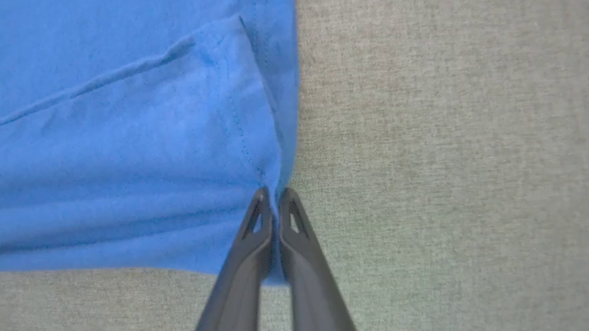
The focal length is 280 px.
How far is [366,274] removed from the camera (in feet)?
0.419

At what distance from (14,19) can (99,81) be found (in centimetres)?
5.9

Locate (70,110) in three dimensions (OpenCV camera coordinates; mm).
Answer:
(-100, -24, 117)

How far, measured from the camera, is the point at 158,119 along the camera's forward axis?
0.113 metres

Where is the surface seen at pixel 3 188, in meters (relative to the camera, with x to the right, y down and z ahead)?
(-0.134, 0.011, 0.117)

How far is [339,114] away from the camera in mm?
123

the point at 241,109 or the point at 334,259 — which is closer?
the point at 241,109

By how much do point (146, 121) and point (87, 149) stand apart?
0.093ft

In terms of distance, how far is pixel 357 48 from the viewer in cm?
12.3

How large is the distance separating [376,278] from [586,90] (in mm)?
124

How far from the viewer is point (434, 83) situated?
0.124 meters

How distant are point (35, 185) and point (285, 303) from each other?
0.405ft

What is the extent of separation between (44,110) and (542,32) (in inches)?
8.89

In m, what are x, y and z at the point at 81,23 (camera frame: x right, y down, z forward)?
(-0.098, -0.065, 0.120)

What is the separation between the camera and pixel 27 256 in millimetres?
121

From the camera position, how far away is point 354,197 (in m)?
0.125

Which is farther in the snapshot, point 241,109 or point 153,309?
point 153,309

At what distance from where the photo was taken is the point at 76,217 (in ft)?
0.382

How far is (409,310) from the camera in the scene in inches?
5.11

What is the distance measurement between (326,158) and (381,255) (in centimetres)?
4.9
